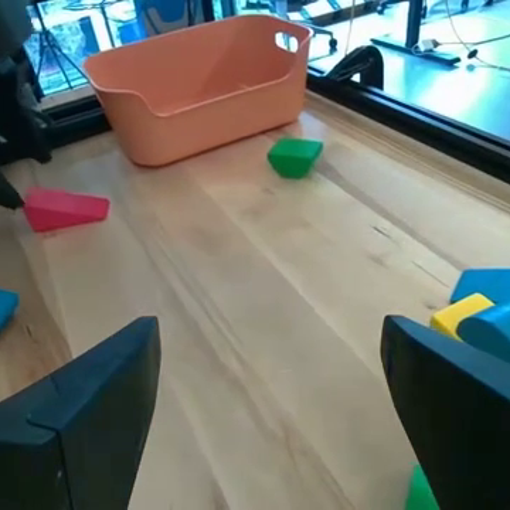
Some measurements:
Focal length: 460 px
Query: Which is nearer the left edge of the frame, the green block near x=295, y=153 or the red block near x=58, y=210?
Result: the red block
Query: If a cloth is pulled across the picture starting from the left edge, which gets covered first: the red block near x=58, y=210 or the green block near x=295, y=153?
Result: the red block
